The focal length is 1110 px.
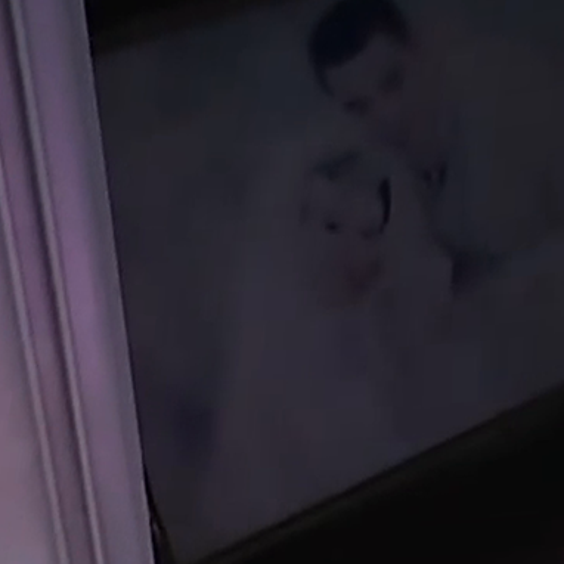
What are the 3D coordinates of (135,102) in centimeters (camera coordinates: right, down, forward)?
(-10.6, -13.0, 79.5)

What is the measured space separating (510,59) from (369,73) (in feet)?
0.442

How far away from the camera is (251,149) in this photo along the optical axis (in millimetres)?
829

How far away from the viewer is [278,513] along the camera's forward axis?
2.878ft

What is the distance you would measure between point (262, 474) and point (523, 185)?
1.120 feet

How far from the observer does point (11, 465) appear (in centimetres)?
69.1

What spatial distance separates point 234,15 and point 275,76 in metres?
0.054

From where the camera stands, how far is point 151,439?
834mm

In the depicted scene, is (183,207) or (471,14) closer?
(183,207)

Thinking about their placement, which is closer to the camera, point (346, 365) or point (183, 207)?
point (183, 207)

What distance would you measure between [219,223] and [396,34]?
21.4 centimetres

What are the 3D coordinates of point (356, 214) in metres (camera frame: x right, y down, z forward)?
(0.058, -0.052, 0.871)

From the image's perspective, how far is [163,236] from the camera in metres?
0.810

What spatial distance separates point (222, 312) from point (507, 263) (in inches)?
10.90

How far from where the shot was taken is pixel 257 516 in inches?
34.24

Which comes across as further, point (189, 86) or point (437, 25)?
point (437, 25)

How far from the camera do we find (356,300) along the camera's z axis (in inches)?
35.17

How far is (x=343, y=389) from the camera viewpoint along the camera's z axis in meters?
0.899

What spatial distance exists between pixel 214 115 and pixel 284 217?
0.305ft

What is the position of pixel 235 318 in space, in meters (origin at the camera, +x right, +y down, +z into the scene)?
(-0.036, 0.028, 0.846)

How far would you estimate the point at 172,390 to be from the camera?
32.81 inches
